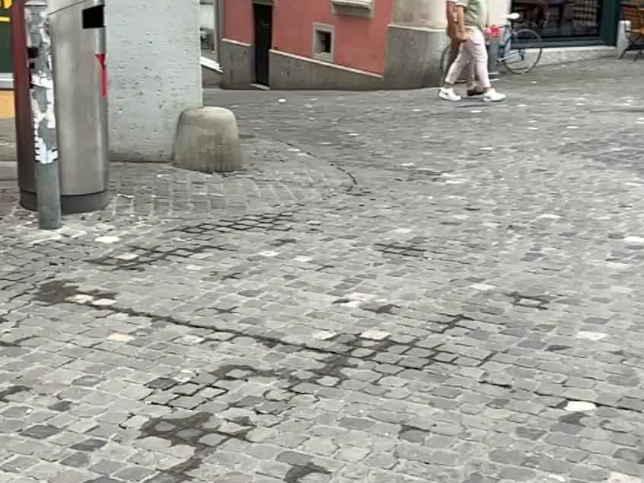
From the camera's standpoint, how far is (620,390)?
4.02 m

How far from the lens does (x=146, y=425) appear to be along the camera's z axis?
3.75m

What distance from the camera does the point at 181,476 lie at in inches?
133

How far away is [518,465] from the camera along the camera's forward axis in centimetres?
343
